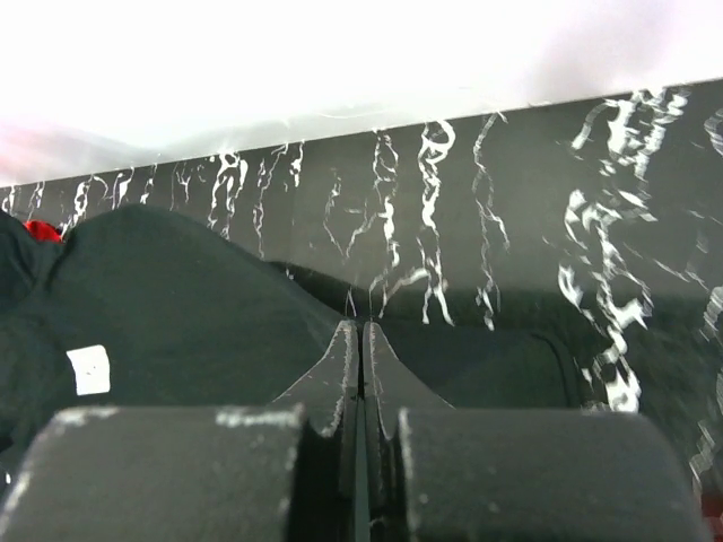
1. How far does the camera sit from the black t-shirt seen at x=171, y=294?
43.3 centimetres
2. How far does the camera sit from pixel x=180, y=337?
42.6 centimetres
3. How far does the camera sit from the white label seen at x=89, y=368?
47.0 centimetres
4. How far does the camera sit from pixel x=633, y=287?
27.9 centimetres
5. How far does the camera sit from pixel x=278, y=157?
42.3 centimetres
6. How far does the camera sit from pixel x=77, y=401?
47.4 centimetres
